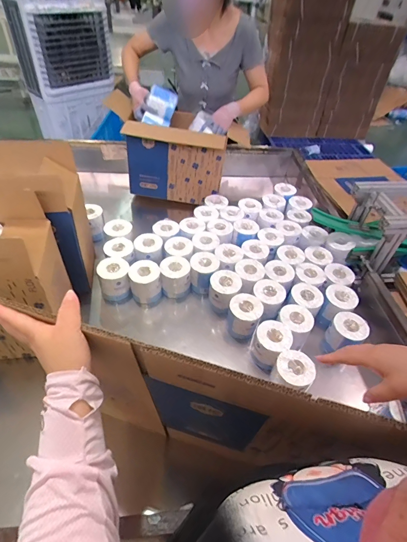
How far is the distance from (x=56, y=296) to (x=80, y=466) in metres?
0.561

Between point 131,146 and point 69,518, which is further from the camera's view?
point 131,146

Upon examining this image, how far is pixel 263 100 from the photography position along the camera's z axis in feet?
4.832

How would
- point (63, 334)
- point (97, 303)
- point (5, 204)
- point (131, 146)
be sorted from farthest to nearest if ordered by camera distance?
point (131, 146) → point (97, 303) → point (5, 204) → point (63, 334)

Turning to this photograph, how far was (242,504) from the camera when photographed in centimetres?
25.8

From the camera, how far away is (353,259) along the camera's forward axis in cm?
123.2

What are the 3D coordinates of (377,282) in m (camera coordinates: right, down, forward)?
(0.580, 0.040, 1.053)

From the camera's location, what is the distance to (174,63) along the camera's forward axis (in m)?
1.331

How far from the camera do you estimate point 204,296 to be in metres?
1.108

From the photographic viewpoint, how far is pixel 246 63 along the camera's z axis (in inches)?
51.21

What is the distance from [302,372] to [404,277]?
65.5 centimetres

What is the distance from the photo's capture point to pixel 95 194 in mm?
1768

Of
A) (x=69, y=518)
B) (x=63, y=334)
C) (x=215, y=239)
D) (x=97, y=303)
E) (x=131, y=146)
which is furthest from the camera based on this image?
(x=131, y=146)

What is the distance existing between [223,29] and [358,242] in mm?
932

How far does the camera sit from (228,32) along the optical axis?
1.142 meters

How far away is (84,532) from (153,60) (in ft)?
5.189

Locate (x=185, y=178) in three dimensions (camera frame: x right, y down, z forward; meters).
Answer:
(-0.081, -0.411, 1.401)

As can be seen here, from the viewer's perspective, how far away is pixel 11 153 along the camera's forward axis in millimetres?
908

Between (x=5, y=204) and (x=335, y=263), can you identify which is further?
(x=335, y=263)

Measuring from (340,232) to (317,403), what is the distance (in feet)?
3.431

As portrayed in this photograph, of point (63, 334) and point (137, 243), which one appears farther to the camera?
point (137, 243)

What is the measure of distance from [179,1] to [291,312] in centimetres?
124.2

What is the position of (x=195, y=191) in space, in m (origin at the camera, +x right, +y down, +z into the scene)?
(-0.034, -0.364, 1.445)
